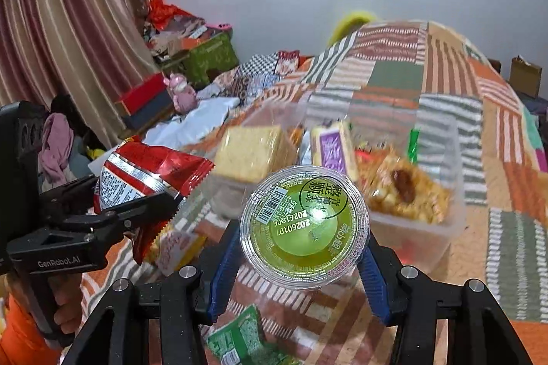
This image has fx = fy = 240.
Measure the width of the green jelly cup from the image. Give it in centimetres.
I'd estimate 5.7cm.
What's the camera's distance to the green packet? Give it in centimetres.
It's roughly 12.6cm from the lens.
